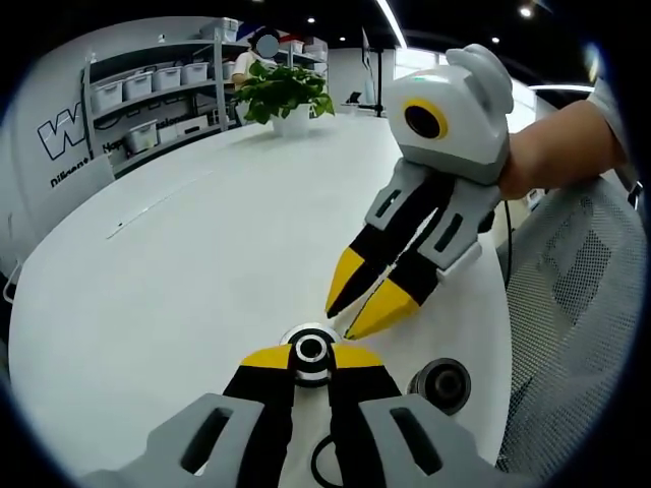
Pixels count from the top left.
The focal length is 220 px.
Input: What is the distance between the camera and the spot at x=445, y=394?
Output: approximately 0.091 metres
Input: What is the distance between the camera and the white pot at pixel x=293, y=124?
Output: approximately 0.678 metres
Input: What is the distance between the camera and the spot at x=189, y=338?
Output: approximately 0.139 metres
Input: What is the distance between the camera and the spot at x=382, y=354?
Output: approximately 0.136 metres
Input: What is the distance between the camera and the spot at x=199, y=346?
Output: approximately 0.135 metres
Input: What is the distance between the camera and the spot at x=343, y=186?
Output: approximately 0.344 metres
